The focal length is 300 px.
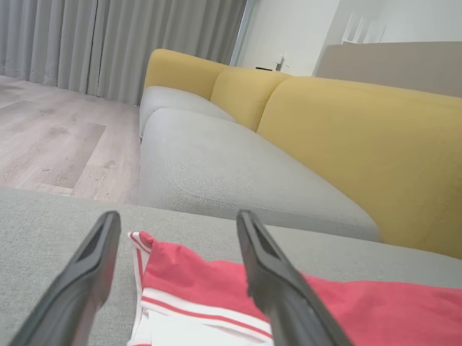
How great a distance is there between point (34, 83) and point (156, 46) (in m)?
1.402

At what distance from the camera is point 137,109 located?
124.69 inches

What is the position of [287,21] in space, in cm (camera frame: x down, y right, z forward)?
(-114.2, 41.3, 243.3)

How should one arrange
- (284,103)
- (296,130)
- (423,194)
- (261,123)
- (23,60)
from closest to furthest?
(423,194) → (296,130) → (284,103) → (261,123) → (23,60)

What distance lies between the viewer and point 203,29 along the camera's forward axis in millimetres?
3457

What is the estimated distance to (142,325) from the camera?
7.57 inches

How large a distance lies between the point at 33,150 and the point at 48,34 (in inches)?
91.46

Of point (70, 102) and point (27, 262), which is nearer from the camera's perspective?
point (27, 262)

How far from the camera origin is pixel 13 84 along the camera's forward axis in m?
2.656

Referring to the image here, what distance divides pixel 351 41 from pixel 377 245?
1639mm

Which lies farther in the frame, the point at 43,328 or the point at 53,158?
the point at 53,158

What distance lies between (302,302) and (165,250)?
0.611 feet

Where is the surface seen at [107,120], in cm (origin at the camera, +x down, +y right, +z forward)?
(-44.7, -102.8, 238.8)

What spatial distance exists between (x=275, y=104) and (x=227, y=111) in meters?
0.680

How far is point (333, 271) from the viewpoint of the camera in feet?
1.269

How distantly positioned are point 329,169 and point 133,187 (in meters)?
0.819

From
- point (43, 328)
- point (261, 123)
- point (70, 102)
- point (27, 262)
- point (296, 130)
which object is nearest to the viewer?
point (43, 328)

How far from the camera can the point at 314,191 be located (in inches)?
32.20

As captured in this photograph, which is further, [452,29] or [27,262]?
[452,29]

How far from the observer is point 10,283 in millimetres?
200

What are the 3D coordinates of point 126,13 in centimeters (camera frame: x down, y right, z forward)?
(-172.0, -111.5, 315.9)

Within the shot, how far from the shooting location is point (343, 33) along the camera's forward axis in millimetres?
1892

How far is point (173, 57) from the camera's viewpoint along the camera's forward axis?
2.710m
